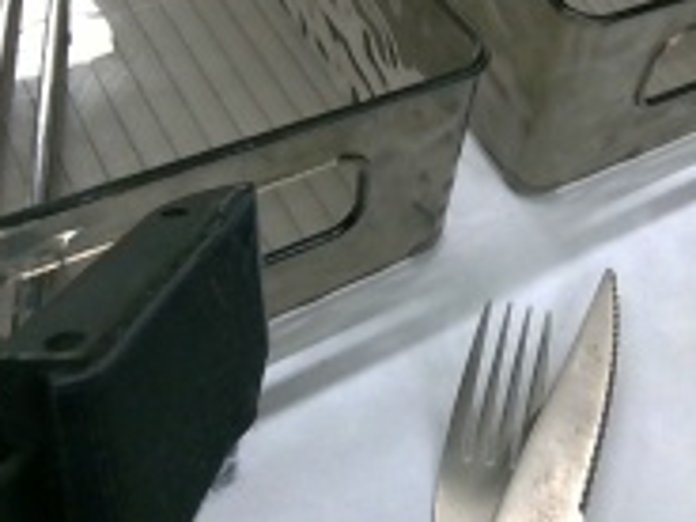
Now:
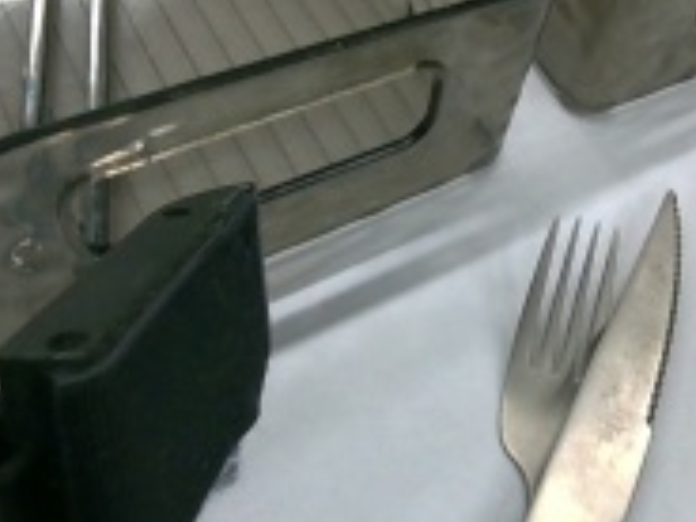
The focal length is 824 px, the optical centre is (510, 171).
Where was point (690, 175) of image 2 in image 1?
[634, 253]
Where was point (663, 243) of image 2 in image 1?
[600, 324]
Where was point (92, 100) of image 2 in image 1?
[36, 195]
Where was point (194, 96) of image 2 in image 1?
[105, 199]
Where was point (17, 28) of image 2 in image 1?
out of view
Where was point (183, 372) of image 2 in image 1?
on the gripper
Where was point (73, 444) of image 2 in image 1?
on the gripper
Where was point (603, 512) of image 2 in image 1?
out of view
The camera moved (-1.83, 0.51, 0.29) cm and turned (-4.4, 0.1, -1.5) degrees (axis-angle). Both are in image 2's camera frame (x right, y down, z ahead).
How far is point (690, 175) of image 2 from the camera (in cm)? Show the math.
Match in image 1: (634, 253)
Lens distortion: small
With the camera's turn undone = (634, 253) rotated by (4.4, -0.1, 1.5) degrees = (631, 193)
Disparity in x = 631 - 690 = -59 px
Pixels from centre = 631 - 510 = 121 px
Depth = (focal length * move right - pixels from centre * move ahead) / disparity = (824 * (-1.83) - 121 * 0.29) / (-59) = (-1507.92 - 35.09) / (-59) = -1543.01 / (-59) = 26.2 cm
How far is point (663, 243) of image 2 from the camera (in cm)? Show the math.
Match in image 1: (600, 324)
Lens distortion: small
With the camera's turn undone = (600, 324) rotated by (4.4, -0.1, 1.5) degrees = (594, 262)
Disparity in x = 594 - 663 = -69 px
Pixels from centre = 594 - 510 = 84 px
Depth = (focal length * move right - pixels from centre * move ahead) / disparity = (824 * (-1.83) - 84 * 0.29) / (-69) = (-1507.92 - 24.36) / (-69) = -1532.28 / (-69) = 22.2 cm
